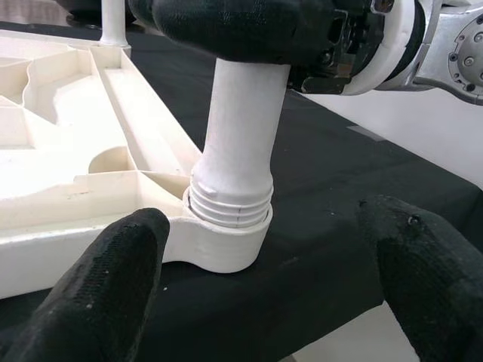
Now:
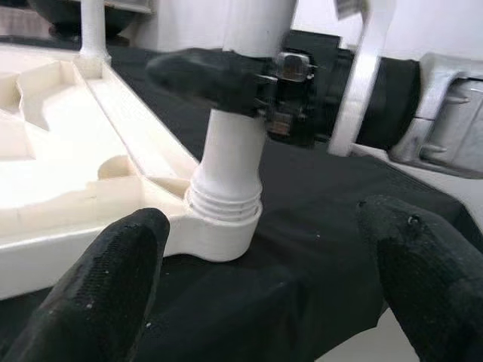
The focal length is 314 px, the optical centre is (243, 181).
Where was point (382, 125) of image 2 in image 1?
moved
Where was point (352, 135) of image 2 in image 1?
moved
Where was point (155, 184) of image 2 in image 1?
[152, 180]
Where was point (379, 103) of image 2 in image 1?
moved
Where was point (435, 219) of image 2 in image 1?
on the gripper
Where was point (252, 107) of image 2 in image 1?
moved
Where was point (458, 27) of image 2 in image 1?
out of view
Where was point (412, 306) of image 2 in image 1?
on the gripper
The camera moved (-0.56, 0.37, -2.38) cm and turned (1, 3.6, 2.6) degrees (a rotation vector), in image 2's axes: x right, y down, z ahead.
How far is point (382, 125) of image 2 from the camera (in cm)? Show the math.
Match in image 1: it moved, so can't triangulate
Estimated depth ≈ 13.9 cm
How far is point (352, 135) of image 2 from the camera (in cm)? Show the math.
Match in image 1: it moved, so can't triangulate
Estimated depth ≈ 13.8 cm
